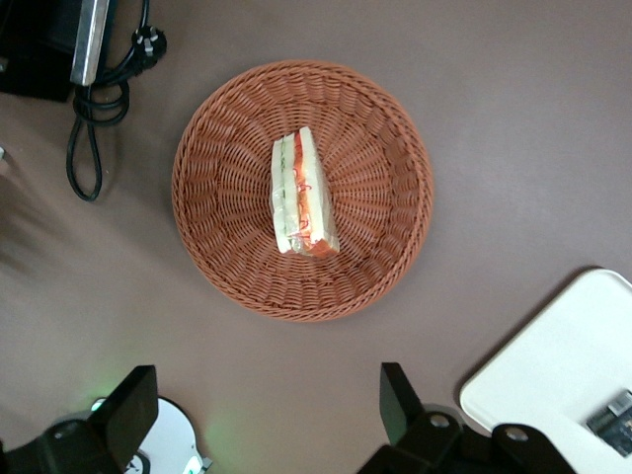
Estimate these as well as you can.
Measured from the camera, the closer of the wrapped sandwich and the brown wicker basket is the wrapped sandwich.
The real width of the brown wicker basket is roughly 28.9 centimetres.
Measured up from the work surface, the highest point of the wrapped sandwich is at 12.9 centimetres.
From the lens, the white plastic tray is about 50.4 centimetres away.
